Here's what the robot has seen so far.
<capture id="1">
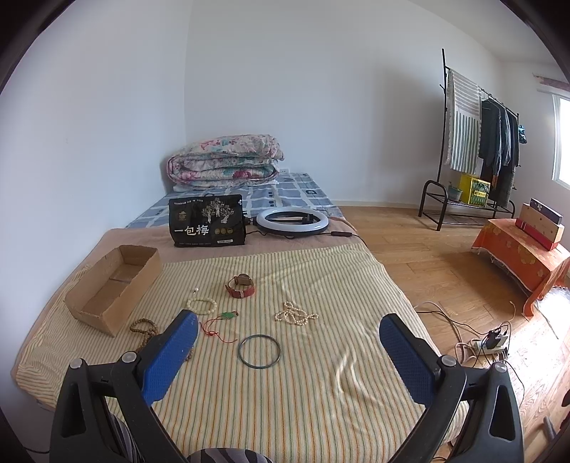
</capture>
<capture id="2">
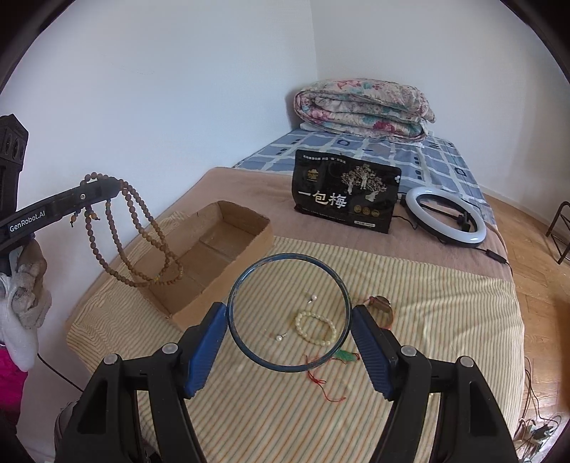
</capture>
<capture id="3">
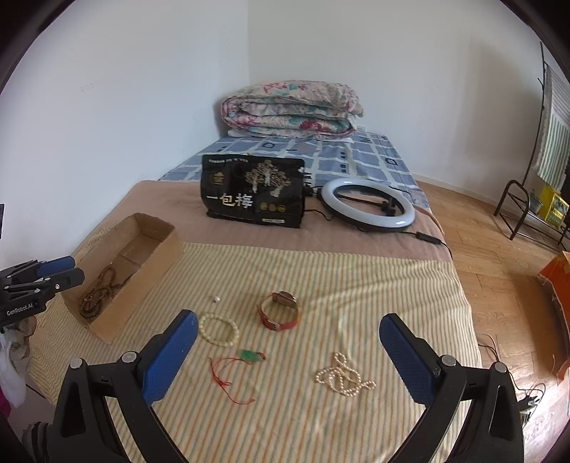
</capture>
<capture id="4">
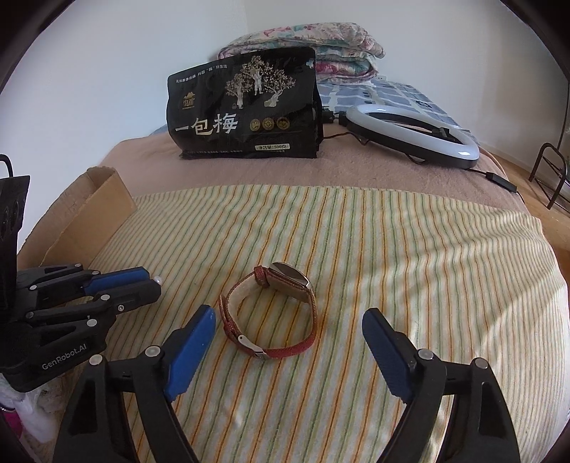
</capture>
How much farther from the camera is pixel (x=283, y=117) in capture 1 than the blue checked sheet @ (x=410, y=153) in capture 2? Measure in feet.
2.3 ft

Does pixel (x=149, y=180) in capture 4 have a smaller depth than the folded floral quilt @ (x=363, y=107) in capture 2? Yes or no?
yes

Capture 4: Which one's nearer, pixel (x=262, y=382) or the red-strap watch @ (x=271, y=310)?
pixel (x=262, y=382)

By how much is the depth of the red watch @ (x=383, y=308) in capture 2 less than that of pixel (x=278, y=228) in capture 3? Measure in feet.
0.5 ft

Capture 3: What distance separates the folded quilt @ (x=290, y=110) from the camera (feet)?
~3.2 ft

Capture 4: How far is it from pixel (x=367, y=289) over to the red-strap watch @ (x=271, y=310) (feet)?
~0.2 ft

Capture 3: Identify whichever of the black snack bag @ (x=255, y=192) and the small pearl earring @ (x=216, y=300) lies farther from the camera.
the black snack bag

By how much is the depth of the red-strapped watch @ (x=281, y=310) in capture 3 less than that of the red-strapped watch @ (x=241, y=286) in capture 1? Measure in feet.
0.5 ft

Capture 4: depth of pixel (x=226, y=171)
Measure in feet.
~0.9 ft

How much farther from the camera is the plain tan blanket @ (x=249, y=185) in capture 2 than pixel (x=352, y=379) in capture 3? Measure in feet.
1.3 ft

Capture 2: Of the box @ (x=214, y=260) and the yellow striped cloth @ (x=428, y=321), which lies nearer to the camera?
the yellow striped cloth

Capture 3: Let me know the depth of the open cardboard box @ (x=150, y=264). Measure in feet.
~1.0 ft

